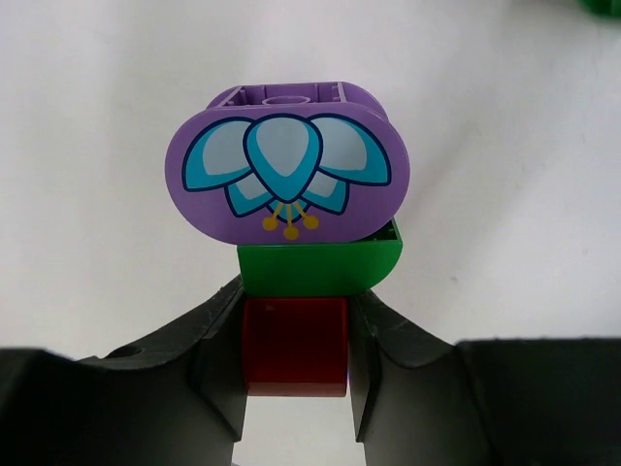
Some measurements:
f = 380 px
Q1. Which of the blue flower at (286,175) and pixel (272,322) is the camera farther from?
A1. pixel (272,322)

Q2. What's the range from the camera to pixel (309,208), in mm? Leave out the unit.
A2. 101

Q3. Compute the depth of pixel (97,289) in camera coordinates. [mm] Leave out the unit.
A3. 292

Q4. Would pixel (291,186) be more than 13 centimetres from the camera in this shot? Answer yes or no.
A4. No.

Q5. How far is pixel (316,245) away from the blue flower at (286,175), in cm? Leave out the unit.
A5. 2.2

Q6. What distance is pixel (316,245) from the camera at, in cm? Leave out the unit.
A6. 10.7

